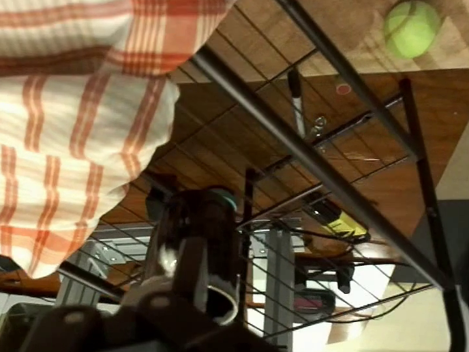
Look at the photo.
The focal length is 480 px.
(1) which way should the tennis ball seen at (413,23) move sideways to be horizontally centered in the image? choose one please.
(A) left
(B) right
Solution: A
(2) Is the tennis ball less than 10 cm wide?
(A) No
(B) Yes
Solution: B
